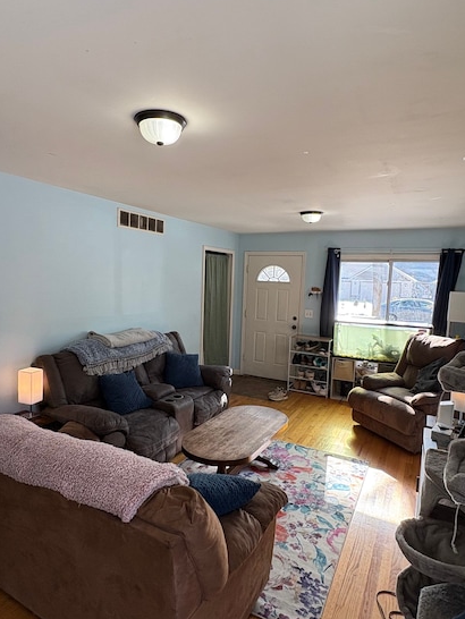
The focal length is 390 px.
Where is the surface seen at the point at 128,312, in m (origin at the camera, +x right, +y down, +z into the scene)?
(-1.18, 0.04, 4.33)

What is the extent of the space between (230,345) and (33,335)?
12.5 ft

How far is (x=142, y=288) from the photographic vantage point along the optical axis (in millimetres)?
4511

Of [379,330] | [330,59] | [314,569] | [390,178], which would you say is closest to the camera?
[330,59]

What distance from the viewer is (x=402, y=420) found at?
399 cm

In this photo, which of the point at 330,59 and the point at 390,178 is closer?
the point at 330,59

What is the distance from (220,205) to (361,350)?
3.05 meters

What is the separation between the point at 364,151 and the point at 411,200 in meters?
1.55

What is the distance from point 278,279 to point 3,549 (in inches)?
203

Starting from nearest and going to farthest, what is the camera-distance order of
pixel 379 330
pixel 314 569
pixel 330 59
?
pixel 330 59, pixel 314 569, pixel 379 330

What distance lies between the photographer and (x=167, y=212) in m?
4.58

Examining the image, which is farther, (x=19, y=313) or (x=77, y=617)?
(x=19, y=313)

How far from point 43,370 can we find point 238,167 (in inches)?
86.9

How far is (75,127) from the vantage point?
6.50ft

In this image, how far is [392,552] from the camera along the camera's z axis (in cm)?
249

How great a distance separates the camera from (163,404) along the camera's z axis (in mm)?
3587

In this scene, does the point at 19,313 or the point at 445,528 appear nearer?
the point at 445,528

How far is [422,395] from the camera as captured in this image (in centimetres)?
398

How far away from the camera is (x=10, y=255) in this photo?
2.99 m

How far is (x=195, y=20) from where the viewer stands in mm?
1157

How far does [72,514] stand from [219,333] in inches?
193

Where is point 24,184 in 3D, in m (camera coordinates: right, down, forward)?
(-1.69, -1.01, 3.08)

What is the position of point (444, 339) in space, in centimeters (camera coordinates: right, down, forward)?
(242, 35, 463)
